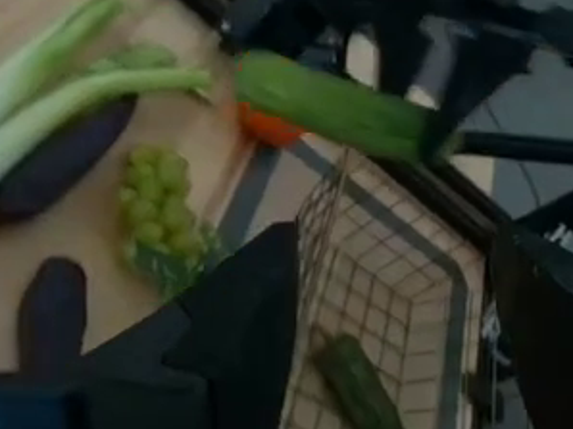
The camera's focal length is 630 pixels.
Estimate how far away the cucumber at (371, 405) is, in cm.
51.2
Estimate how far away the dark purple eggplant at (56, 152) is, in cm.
42.4
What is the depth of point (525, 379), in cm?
9.0
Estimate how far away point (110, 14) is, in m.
0.536
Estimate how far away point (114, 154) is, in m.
0.492
